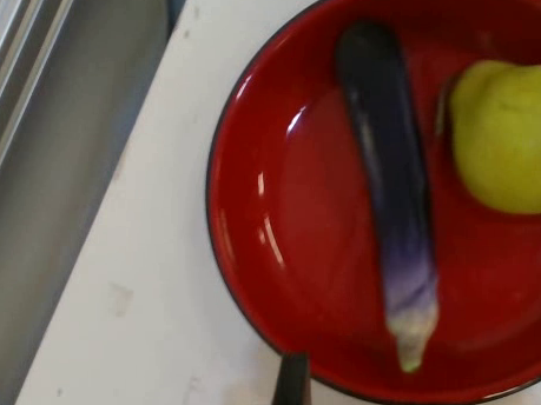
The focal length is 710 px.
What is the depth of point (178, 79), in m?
0.466
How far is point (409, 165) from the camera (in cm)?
38.4
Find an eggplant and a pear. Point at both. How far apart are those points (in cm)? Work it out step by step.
Eggplant: at (390, 186), depth ≈ 38.5 cm
Pear: at (529, 134), depth ≈ 33.9 cm
Gap in the image plane ≈ 6.5 cm
Depth gap = 38.5 - 33.9 = 4.6 cm
Straight-line distance = sqrt(gap in the image plane^2 + depth gap^2) = sqrt(6.5^2 + 4.6^2) = 8.0 cm
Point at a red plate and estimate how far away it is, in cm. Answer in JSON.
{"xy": [297, 233], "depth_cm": 43.0}
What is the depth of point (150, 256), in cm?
45.2
